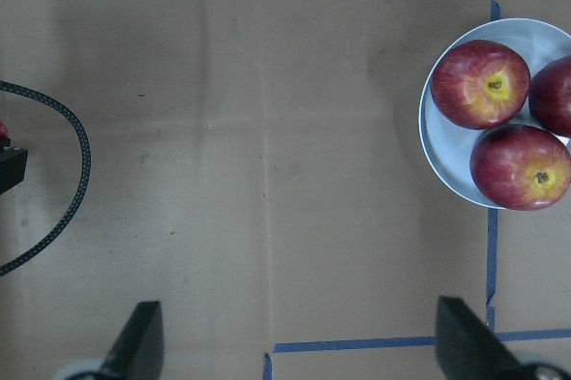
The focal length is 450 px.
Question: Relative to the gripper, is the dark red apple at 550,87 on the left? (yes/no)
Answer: No.

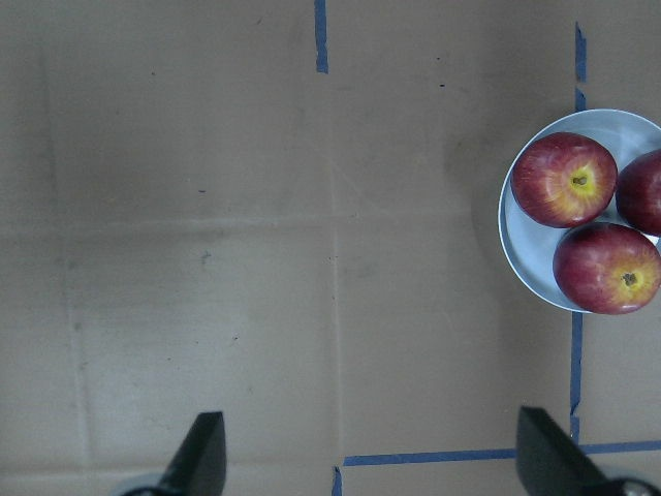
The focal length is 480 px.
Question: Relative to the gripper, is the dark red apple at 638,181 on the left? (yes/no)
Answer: No.

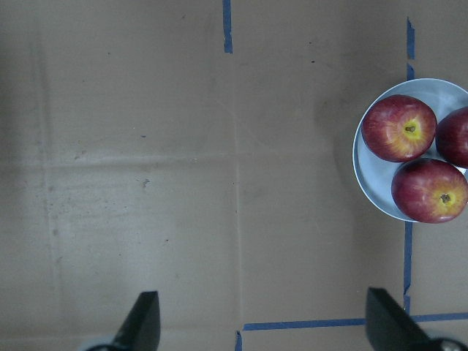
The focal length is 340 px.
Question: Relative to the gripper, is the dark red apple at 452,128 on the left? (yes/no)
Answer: No.

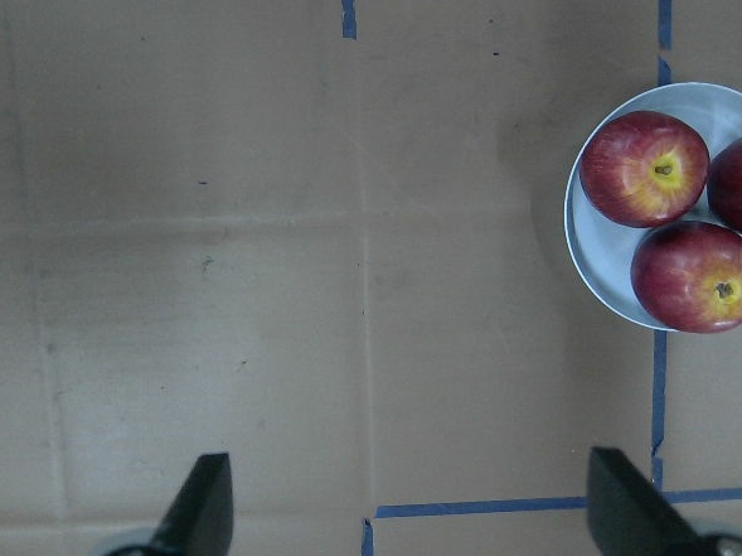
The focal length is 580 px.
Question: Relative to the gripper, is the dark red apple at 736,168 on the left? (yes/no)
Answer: No.

